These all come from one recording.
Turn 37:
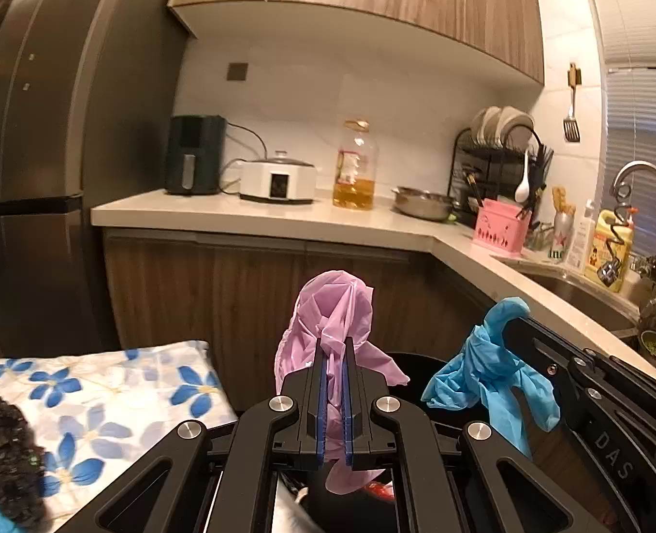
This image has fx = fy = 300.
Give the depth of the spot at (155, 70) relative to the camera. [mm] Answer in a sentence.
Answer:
Seen from the camera, the spot at (155, 70) lies at a depth of 770 mm.
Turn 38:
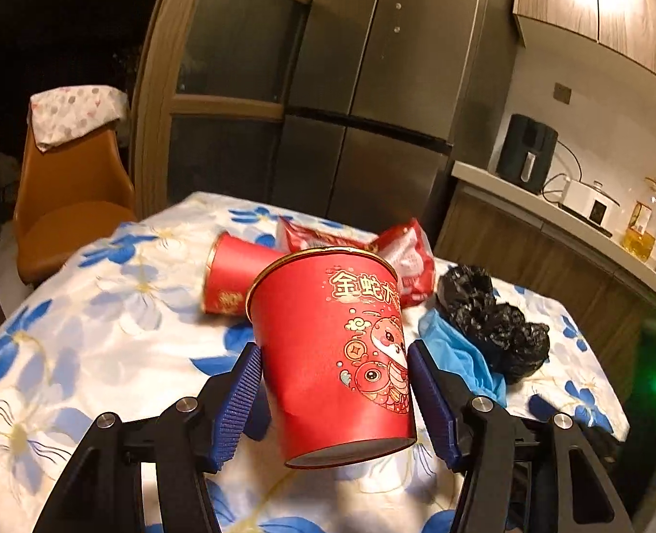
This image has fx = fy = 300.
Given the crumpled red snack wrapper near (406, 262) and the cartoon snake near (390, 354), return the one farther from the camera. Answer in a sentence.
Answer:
Comparing the cartoon snake near (390, 354) and the crumpled red snack wrapper near (406, 262), the more distant object is the crumpled red snack wrapper.
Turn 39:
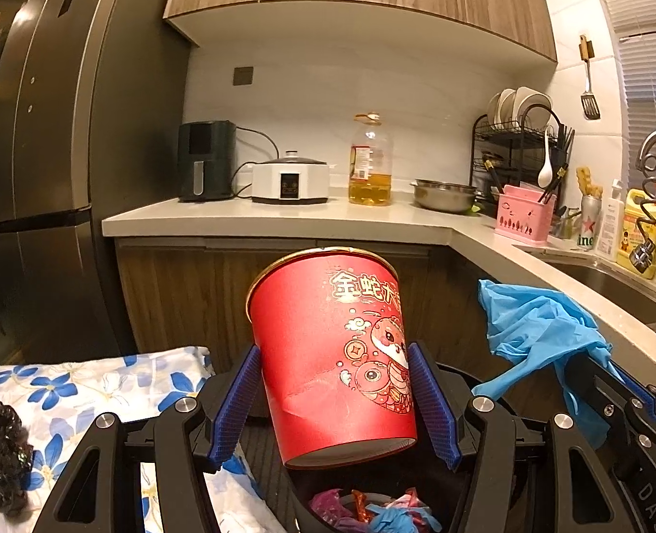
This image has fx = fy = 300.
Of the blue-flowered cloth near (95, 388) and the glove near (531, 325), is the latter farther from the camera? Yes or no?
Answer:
No.
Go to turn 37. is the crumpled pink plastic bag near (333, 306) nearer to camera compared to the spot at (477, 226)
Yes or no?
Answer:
Yes.
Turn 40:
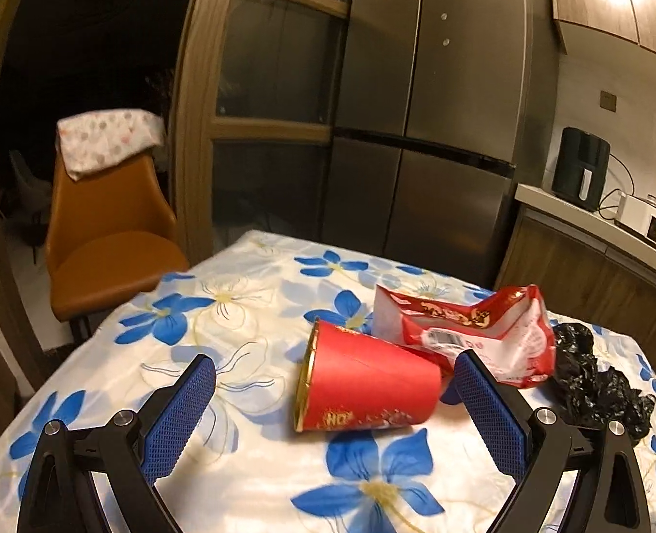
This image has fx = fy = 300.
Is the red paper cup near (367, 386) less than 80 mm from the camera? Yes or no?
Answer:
No.
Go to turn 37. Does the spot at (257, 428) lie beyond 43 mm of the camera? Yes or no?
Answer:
Yes.
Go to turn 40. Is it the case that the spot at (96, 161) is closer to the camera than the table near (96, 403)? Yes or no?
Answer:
No.
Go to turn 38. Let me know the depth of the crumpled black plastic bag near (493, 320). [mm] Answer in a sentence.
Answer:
From the lens, the crumpled black plastic bag near (493, 320) is about 231 mm away.
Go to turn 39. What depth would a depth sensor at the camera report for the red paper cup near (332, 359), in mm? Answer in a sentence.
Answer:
The distance between the lens and the red paper cup near (332, 359) is 98 mm.
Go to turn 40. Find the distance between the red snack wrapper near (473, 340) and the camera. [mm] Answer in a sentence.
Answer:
Seen from the camera, the red snack wrapper near (473, 340) lies at a depth of 185 mm.
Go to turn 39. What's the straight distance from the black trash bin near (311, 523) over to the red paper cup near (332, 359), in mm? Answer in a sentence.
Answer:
The Euclidean distance from the black trash bin near (311, 523) to the red paper cup near (332, 359) measures 148 mm.
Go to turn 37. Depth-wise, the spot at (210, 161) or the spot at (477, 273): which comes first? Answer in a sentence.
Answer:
Of the two, the spot at (210, 161) and the spot at (477, 273), the one nearest the camera is the spot at (477, 273).
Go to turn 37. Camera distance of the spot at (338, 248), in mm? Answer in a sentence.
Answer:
The camera is separated from the spot at (338, 248) by 771 mm.
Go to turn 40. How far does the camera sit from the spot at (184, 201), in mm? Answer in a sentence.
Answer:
The camera is separated from the spot at (184, 201) by 873 mm.
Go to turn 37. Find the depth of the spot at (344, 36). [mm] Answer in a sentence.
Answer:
In camera coordinates, the spot at (344, 36) has a depth of 938 mm.
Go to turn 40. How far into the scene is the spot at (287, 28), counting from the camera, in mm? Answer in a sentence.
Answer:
The camera sees the spot at (287, 28) at a depth of 845 mm.
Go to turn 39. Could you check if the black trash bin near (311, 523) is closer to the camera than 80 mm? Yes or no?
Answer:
No.
